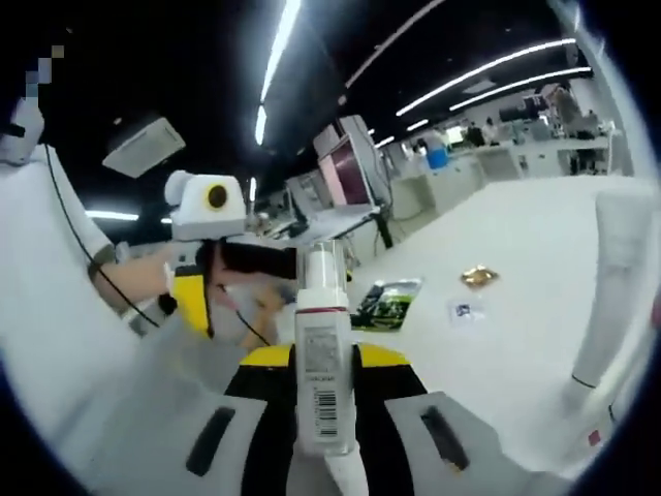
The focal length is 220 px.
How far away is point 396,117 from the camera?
162.94 inches

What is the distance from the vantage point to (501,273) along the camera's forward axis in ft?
0.989

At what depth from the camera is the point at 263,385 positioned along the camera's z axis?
6.9cm

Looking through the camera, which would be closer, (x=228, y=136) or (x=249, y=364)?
(x=249, y=364)

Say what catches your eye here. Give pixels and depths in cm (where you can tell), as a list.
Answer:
- white bottle (323,357): 9.5 cm
- tall white tube (615,295)

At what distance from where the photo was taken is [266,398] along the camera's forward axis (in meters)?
0.063

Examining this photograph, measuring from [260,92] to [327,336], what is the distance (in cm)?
295.6

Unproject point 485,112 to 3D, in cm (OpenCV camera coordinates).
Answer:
(320.4, -276.2, 286.6)

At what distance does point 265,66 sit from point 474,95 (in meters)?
4.038

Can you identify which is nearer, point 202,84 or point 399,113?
point 202,84

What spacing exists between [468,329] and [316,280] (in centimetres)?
25.7

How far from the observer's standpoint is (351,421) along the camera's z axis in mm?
83

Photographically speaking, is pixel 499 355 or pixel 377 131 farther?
pixel 377 131

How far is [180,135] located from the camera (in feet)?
6.504

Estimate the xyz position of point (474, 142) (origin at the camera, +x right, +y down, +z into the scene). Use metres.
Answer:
(3.046, -2.210, 3.356)

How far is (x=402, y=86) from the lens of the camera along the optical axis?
3314 millimetres

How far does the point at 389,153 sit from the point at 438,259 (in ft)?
15.737

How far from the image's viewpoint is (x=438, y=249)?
520mm
